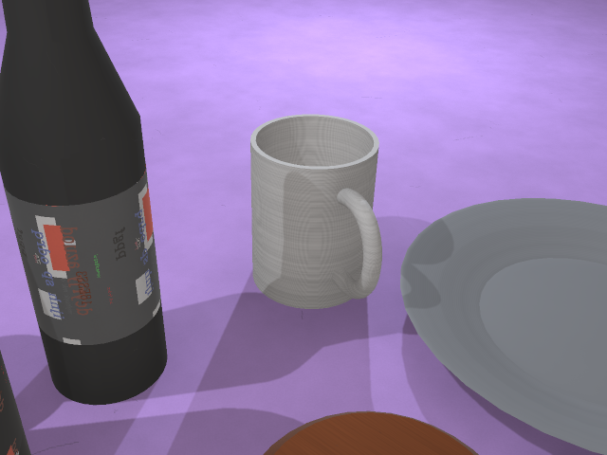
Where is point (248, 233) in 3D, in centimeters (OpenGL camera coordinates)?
(-3.9, -0.4, -46.0)

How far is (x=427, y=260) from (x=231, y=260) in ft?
0.42

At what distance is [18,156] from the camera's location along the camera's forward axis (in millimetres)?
254

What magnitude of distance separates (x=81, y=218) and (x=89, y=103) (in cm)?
4.7

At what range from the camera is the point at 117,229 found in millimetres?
280

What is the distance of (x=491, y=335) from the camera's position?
0.37 metres

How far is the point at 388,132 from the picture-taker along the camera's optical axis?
2.010 feet

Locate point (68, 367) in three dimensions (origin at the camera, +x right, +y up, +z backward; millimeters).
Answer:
(-112, -67, -314)

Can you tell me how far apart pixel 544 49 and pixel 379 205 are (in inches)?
18.73

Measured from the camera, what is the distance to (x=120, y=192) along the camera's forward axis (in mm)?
274

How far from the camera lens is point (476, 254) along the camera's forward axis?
0.43 meters

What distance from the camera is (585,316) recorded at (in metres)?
0.39

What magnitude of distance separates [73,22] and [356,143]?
0.20 m

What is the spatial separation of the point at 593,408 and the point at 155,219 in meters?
0.31

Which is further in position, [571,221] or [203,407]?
[571,221]

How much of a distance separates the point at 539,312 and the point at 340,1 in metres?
0.76

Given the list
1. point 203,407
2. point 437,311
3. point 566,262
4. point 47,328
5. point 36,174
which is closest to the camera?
point 36,174

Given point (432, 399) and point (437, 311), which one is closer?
point (432, 399)

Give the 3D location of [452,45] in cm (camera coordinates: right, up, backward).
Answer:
(19.3, 23.6, -84.9)

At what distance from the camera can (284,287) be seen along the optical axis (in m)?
0.39

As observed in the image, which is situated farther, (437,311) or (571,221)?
(571,221)

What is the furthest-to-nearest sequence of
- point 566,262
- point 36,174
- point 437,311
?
point 566,262
point 437,311
point 36,174

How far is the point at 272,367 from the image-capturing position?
351mm
